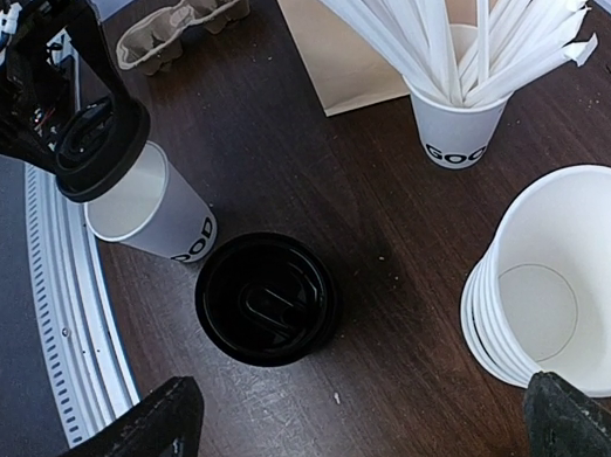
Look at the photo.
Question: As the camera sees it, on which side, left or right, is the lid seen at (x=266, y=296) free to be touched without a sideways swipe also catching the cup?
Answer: right

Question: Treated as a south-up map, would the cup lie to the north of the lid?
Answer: no

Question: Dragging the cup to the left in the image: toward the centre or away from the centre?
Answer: away from the centre

